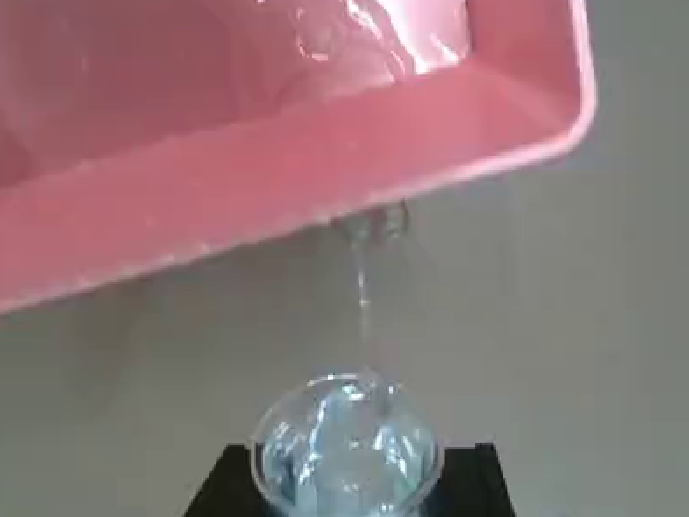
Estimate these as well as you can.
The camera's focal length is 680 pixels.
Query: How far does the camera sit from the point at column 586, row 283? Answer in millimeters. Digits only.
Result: 324
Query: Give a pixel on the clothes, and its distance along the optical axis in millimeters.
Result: can't see any clothes
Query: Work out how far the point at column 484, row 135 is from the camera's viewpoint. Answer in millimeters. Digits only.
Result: 200
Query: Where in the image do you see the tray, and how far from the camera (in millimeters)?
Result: column 190, row 211, 214 mm
